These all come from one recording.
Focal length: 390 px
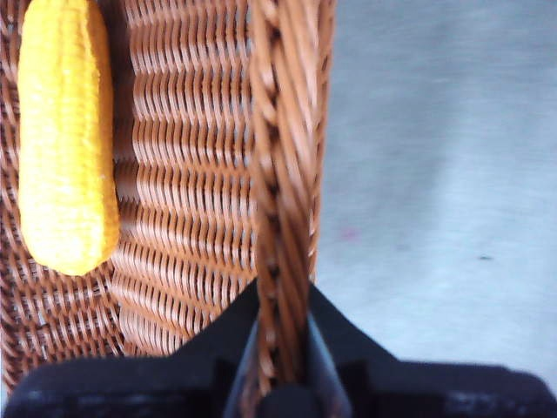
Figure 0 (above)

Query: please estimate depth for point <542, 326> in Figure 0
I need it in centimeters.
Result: 26.9
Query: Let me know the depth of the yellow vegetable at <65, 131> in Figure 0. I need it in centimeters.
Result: 18.9
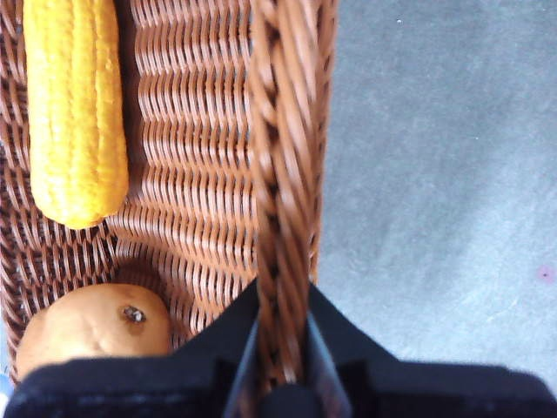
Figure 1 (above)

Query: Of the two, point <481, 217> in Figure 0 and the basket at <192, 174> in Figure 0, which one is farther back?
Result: point <481, 217> in Figure 0
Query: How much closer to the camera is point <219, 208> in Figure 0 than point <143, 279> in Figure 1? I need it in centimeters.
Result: 3.9
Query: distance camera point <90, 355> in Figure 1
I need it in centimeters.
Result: 17.8
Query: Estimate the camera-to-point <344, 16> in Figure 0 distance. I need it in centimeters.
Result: 25.6
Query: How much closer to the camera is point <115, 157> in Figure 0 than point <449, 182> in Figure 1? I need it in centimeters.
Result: 4.1
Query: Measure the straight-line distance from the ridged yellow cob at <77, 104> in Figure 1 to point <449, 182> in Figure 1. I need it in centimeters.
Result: 22.0
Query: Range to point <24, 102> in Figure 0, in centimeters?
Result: 18.9
